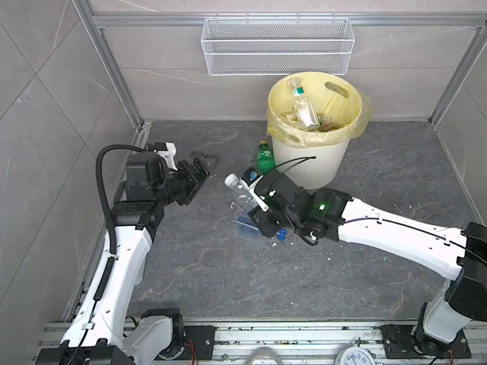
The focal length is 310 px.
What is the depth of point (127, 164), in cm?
56.9
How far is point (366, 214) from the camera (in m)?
0.51
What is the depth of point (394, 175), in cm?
107.7
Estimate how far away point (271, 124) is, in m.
0.84
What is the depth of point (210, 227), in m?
0.95
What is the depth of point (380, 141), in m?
1.17
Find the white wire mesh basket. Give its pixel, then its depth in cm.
(221, 48), 90.8 cm
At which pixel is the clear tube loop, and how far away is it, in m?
(265, 350), 0.770 m
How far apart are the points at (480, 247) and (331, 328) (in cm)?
46.2
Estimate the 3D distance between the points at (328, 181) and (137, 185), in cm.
63.7
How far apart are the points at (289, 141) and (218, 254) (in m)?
0.39
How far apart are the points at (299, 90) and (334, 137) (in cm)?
22.0
